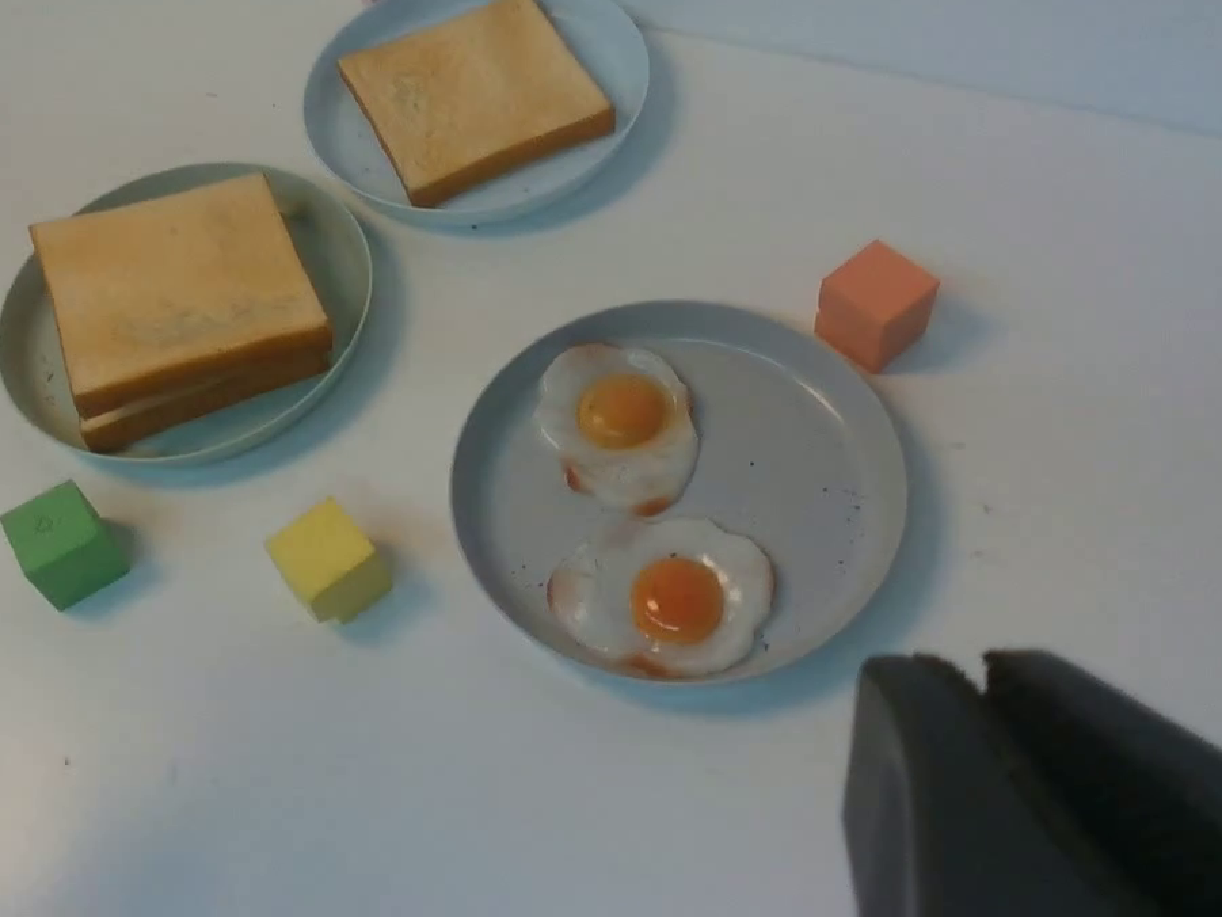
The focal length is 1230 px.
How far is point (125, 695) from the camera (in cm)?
51.4
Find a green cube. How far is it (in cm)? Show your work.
Pixel: (64, 544)
Endpoints: (37, 497), (91, 594)
Size in the image = √((91 - 37)² + (594 - 497)²) = 111 px
Physical size ≈ 4.8 cm
Distance = focal length · physical size / size in the image = 1230 · 4.8 / 111 = 53.2 cm
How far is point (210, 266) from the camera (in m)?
0.587
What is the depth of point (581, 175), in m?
0.623
